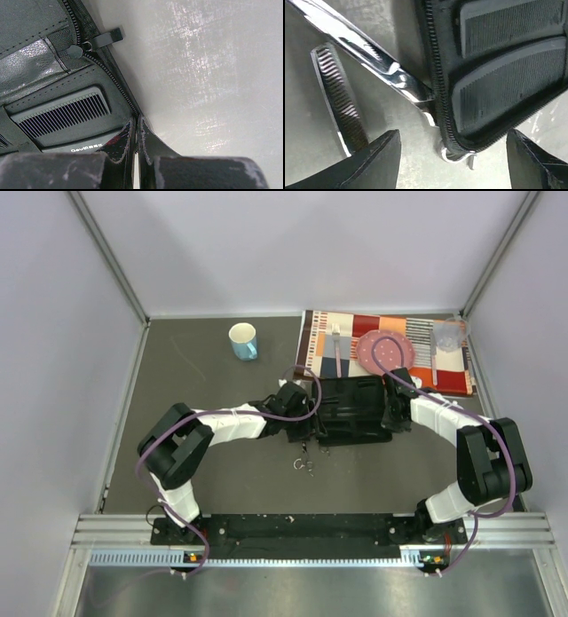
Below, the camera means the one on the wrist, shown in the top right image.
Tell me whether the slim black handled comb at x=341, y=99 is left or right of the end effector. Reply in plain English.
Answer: The side of the gripper that the slim black handled comb at x=341, y=99 is on is the left.
